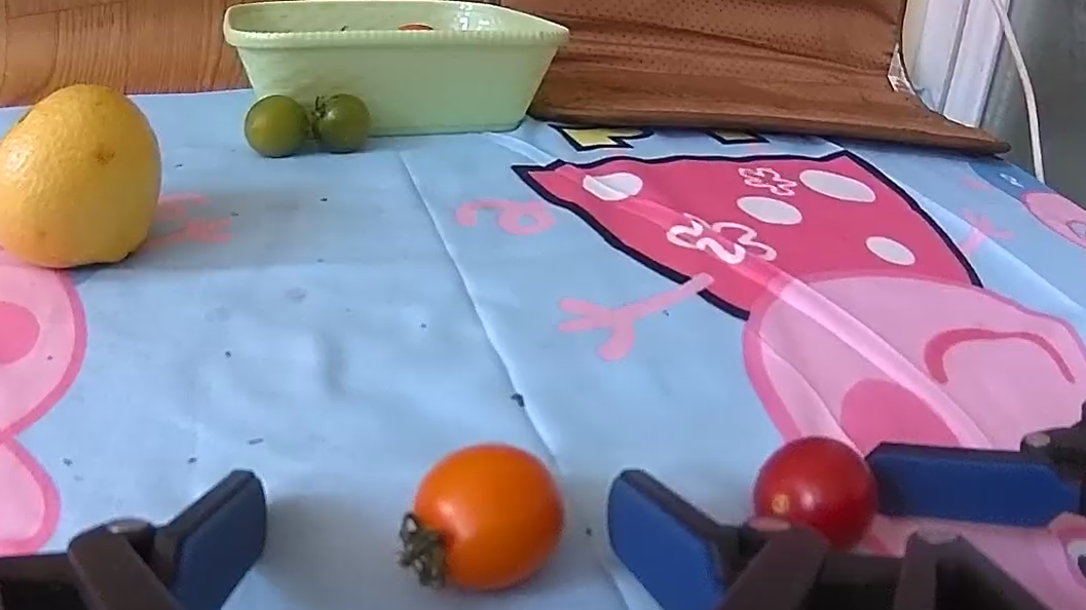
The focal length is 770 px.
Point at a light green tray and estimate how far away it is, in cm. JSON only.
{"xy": [398, 75], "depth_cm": 34.5}
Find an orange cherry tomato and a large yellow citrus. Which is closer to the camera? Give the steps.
Orange cherry tomato: pixel (489, 518), depth ~ 13.9 cm
Large yellow citrus: pixel (72, 189), depth ~ 21.1 cm
Comparison: 13.9 < 21.1
Closer to the camera: orange cherry tomato
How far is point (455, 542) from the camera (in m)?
0.139
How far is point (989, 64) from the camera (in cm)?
51.8
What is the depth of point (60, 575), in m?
0.087
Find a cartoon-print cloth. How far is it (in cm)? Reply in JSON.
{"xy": [325, 320], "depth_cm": 22.3}
